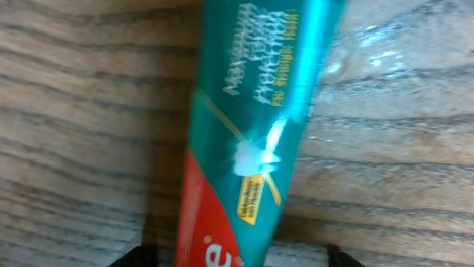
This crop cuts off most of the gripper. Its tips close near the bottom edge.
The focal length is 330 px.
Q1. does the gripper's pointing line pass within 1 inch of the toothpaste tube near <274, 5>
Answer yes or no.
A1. no

